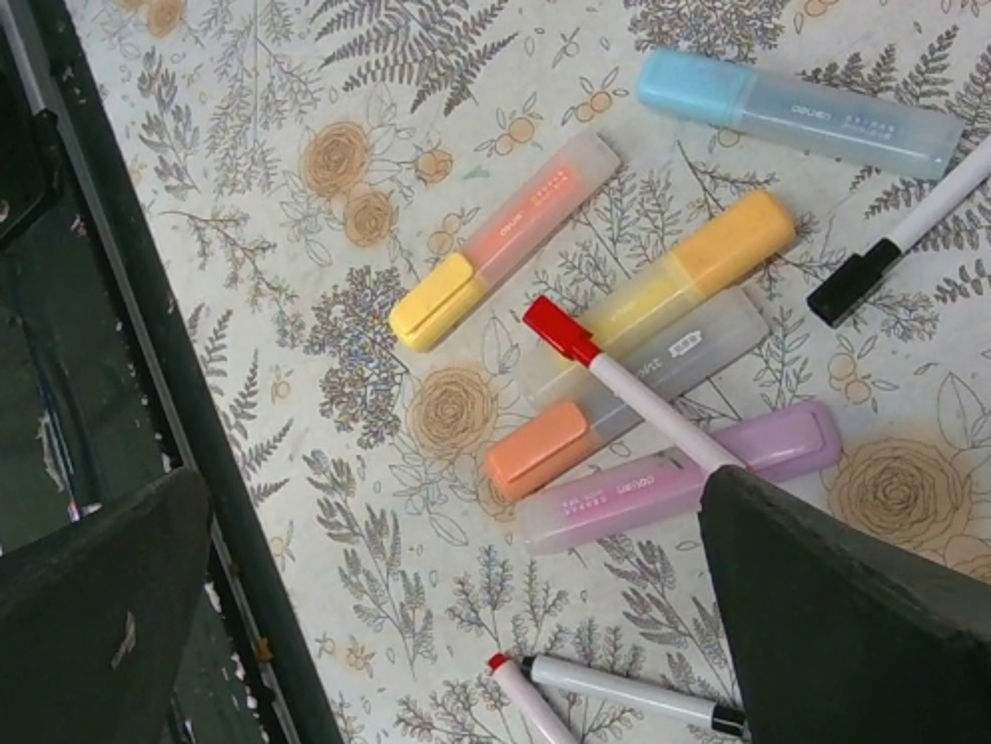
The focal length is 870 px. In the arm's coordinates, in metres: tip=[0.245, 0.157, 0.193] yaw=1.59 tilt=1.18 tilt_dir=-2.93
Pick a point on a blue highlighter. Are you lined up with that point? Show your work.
Blue highlighter: pixel (852, 126)
Spot straight below the gripper: (687, 551)
Error right in the image ≈ 0.073 m
Error up in the image ≈ 0.144 m
Image right, in the arm's axes = (cos(yaw), sin(yaw)) = (cos(1.59), sin(1.59)) = (-0.019, 1.000)
Image up, in the arm's axes = (-sin(yaw), cos(yaw)) = (-1.000, -0.019)
Move = error right × image right + error up × image up = 0.073 × (-0.019, 1.000) + 0.144 × (-1.000, -0.019) = (-0.145, 0.070) m
New position = tip + move = (0.245, 0.157) + (-0.145, 0.070) = (0.100, 0.227) m
Length of the move = √((-0.145)² + 0.070²) = 0.161 m
Lined up (within 0.02 m)? 0.161 ≥ 0.02, so no
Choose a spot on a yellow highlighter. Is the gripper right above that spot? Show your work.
Yellow highlighter: pixel (740, 240)
Spot straight below the gripper: (687, 551)
Error right in the image ≈ 0.031 m
Error up in the image ≈ 0.107 m
Image right, in the arm's axes = (cos(yaw), sin(yaw)) = (cos(1.59), sin(1.59)) = (-0.019, 1.000)
Image up, in the arm's axes = (-sin(yaw), cos(yaw)) = (-1.000, -0.019)
Move = error right × image right + error up × image up = 0.031 × (-0.019, 1.000) + 0.107 × (-1.000, -0.019) = (-0.108, 0.029) m
New position = tip + move = (0.245, 0.157) + (-0.108, 0.029) = (0.137, 0.186) m
Length of the move = √((-0.108)² + 0.029²) = 0.112 m
Lined up (within 0.02 m)? 0.112 ≥ 0.02, so no
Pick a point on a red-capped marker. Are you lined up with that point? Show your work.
Red-capped marker: pixel (541, 715)
Spot straight below the gripper: (687, 551)
Error right in the image ≈ -0.056 m
Error up in the image ≈ -0.058 m
Image right, in the arm's axes = (cos(yaw), sin(yaw)) = (cos(1.59), sin(1.59)) = (-0.019, 1.000)
Image up, in the arm's axes = (-sin(yaw), cos(yaw)) = (-1.000, -0.019)
Move = error right × image right + error up × image up = -0.056 × (-0.019, 1.000) + (-0.058) × (-1.000, -0.019) = (0.059, -0.055) m
New position = tip + move = (0.245, 0.157) + (0.059, -0.055) = (0.304, 0.102) m
Length of the move = √(0.059² + (-0.055)²) = 0.081 m
Lined up (within 0.02 m)? 0.081 ≥ 0.02, so no
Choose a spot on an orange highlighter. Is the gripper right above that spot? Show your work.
Orange highlighter: pixel (483, 262)
Spot straight below the gripper: (687, 551)
Error right in the image ≈ -0.072 m
Error up in the image ≈ 0.120 m
Image right, in the arm's axes = (cos(yaw), sin(yaw)) = (cos(1.59), sin(1.59)) = (-0.019, 1.000)
Image up, in the arm's axes = (-sin(yaw), cos(yaw)) = (-1.000, -0.019)
Move = error right × image right + error up × image up = -0.072 × (-0.019, 1.000) + 0.120 × (-1.000, -0.019) = (-0.119, -0.074) m
New position = tip + move = (0.245, 0.157) + (-0.119, -0.074) = (0.126, 0.083) m
Length of the move = √((-0.119)² + (-0.074)²) = 0.140 m
Lined up (within 0.02 m)? 0.140 ≥ 0.02, so no
